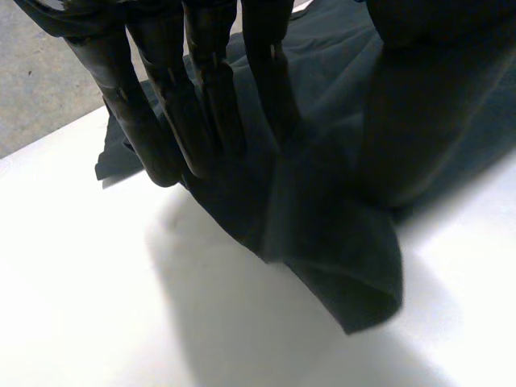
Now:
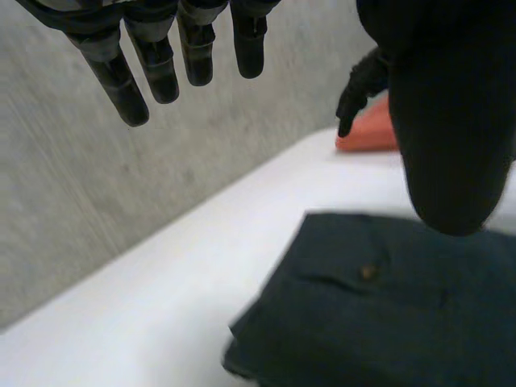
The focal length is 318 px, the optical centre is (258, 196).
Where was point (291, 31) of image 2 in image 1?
out of view
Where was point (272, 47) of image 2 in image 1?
out of view
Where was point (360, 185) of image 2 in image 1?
out of view
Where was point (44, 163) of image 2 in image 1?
out of view
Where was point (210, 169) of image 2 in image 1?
out of view
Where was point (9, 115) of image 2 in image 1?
out of view
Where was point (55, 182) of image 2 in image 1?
out of view
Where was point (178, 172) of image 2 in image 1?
out of view
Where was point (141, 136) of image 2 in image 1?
out of view
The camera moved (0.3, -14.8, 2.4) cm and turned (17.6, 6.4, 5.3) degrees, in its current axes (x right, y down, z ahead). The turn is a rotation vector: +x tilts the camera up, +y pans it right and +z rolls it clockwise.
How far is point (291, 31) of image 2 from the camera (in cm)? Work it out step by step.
Same point in image 1: out of view, so can't triangulate
Estimated depth ≈ 87.7 cm
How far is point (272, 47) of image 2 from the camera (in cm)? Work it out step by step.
Same point in image 1: out of view, so can't triangulate
Estimated depth ≈ 84.2 cm
